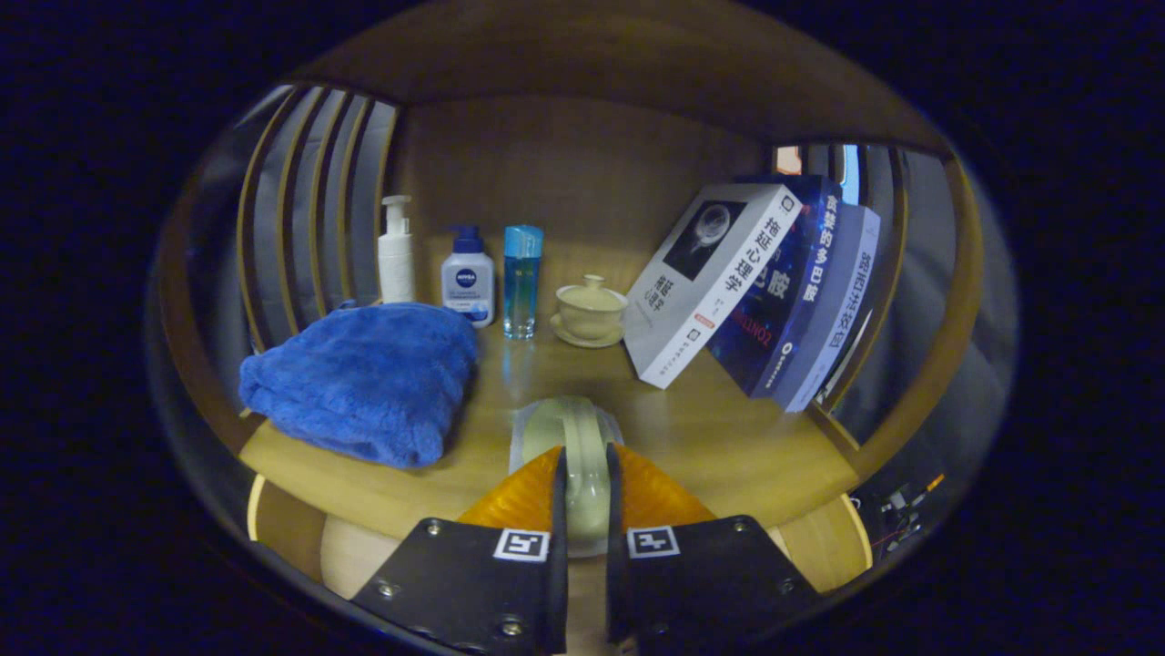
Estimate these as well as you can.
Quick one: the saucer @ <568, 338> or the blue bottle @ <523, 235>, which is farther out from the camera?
the saucer
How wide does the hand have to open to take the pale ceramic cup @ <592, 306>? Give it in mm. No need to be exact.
71 mm
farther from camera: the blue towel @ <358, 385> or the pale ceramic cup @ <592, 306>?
the pale ceramic cup
